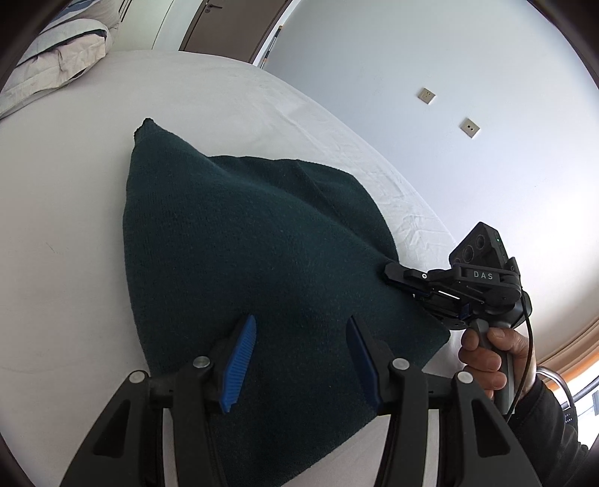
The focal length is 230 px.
Compute the depth of the spot at <127, 170> in camera coordinates. [mm] Roughly is fine.
169
Does the camera see the spot at <328, 68> at a greater distance than the spot at <122, 289>?
Yes
i need the depth for the spot at <142, 376>
[mm] Roughly is fine.
60
Estimate the camera's range to the spot at <367, 148>. [mm] Roughly is fine.
589
How far off is the spot at <367, 148> from the spot at <142, 376> in mm? Roughly is fine.
688
What's the camera's distance to the spot at <255, 145> in mm? Roughly is fine.
307
Please report the distance between the lens and the spot at <319, 84>. [mm] Roughly is fine.
1492
Distance from the spot at <122, 289> to the spot at <319, 84> in mm? Roughly is fine.
2009
